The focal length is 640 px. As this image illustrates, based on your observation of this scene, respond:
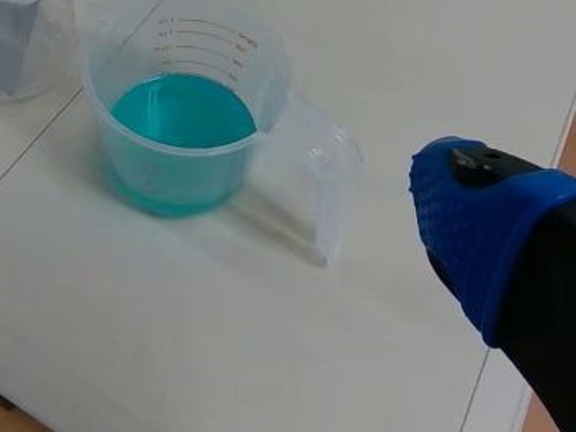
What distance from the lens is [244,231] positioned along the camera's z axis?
33.5 centimetres

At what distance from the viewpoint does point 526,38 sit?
0.431 meters

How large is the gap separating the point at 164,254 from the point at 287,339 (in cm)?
7.3

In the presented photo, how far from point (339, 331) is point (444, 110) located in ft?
0.509

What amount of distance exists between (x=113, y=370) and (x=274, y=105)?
0.469ft

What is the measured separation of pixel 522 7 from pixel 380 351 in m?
0.267

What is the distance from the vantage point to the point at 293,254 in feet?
1.098

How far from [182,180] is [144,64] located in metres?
0.075

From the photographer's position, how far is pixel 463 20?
42.9 cm

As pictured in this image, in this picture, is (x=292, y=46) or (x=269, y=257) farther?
(x=292, y=46)

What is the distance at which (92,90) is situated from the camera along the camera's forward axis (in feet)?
0.839

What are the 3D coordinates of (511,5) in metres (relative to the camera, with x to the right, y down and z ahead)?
(0.152, -0.144, 0.443)

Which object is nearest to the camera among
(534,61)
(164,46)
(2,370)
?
(2,370)

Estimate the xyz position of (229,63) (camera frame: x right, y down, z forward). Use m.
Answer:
(-0.030, -0.078, 0.322)

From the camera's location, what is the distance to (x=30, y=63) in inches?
12.56

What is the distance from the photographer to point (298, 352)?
313 millimetres

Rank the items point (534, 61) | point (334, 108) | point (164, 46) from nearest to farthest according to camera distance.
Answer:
point (164, 46) < point (334, 108) < point (534, 61)

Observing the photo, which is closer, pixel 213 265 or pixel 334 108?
pixel 213 265

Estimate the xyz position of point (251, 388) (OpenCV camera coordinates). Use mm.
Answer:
(-18, 78, 302)

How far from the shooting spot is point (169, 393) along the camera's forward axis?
0.293 m

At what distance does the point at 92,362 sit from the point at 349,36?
250 mm

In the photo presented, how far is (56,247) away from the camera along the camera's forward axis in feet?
1.025

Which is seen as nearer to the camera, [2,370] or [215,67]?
[2,370]
